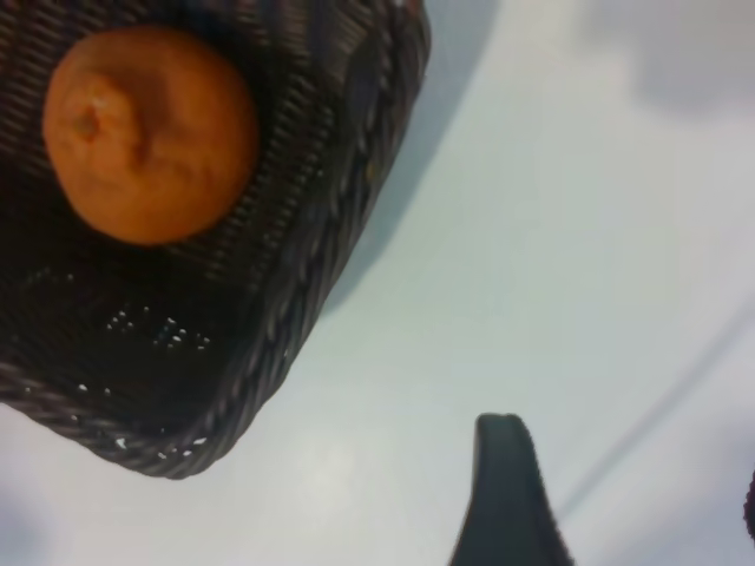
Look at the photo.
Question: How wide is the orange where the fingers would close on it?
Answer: about 7.7cm

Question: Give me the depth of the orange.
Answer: about 21.8cm

